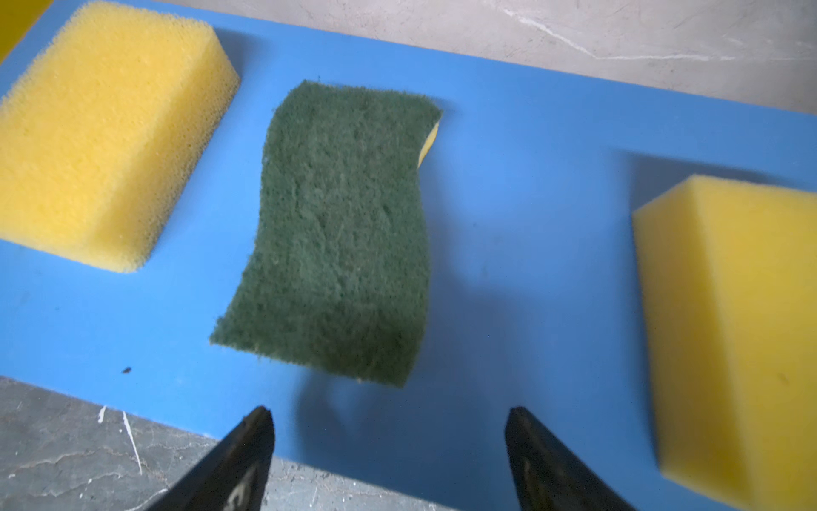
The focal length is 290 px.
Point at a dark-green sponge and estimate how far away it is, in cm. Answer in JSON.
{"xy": [327, 307], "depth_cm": 10.0}
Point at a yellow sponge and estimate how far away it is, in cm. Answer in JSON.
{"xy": [112, 110], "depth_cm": 11.9}
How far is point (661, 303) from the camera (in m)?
0.110
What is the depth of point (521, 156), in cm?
14.3
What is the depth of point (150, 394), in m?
0.111
